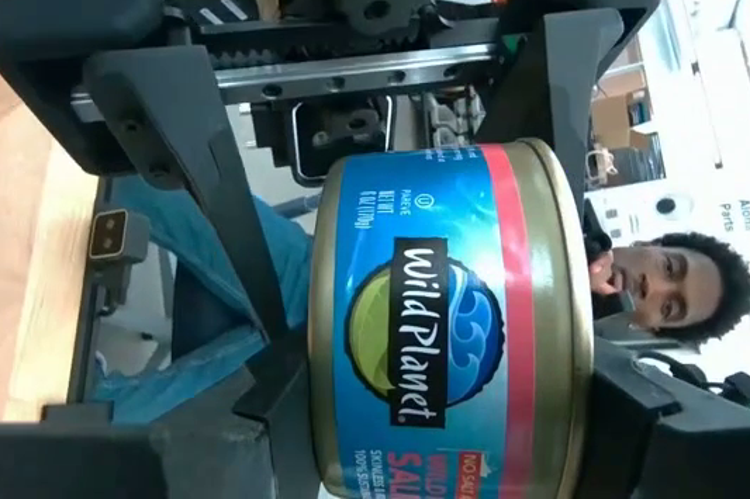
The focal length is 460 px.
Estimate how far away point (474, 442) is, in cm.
7.4
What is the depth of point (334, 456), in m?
0.08
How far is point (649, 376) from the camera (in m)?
0.07
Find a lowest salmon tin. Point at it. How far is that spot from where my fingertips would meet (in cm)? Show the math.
Where the fingertips would meet: pixel (420, 330), depth ≈ 11.0 cm
Lowest salmon tin: pixel (450, 331), depth ≈ 7.3 cm
Ahead = object depth - fingertip depth = 7.3 - 11.0 = -3.7 cm
Right of the fingertips ≈ 0.1 cm
Down from the fingertips ≈ -0.6 cm
Straight-line distance = √(ahead² + right² + down²) = √((-3.7)² + 0.1² + (-0.6)²) = 3.7 cm
